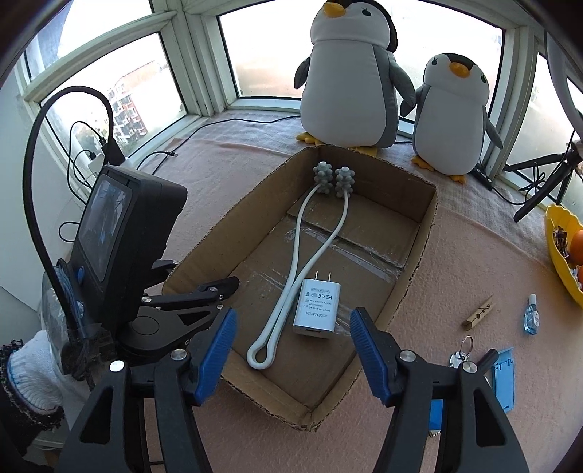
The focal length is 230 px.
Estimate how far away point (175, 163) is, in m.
0.408
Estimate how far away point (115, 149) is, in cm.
34.2
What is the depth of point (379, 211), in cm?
26.4
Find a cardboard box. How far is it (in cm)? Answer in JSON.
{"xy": [375, 255], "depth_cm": 23.2}
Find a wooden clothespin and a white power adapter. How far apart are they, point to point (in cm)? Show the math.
Wooden clothespin: at (480, 312), depth ≈ 17.2 cm
White power adapter: at (316, 309), depth ≈ 18.4 cm
Offset across the image ≈ 18.1 cm
Depth offset = 18.4 - 17.2 = 1.2 cm
Straight-line distance = sqrt(offset across the image^2 + depth offset^2) = sqrt(18.1^2 + 1.2^2) = 18.1 cm
